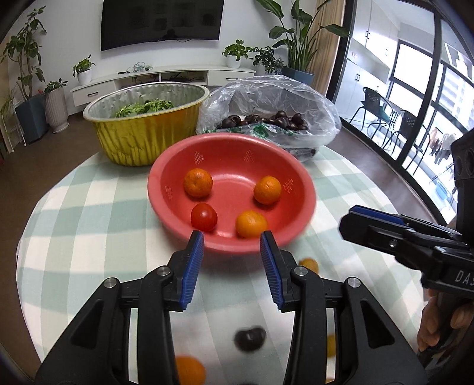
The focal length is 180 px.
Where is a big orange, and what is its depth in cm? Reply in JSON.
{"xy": [267, 191], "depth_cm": 23.3}
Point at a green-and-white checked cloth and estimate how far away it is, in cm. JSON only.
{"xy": [96, 227], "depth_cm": 19.0}
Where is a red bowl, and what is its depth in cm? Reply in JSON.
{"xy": [237, 160], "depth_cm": 28.6}
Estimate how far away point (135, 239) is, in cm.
19.1
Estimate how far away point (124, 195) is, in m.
0.238
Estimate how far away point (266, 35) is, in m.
1.648
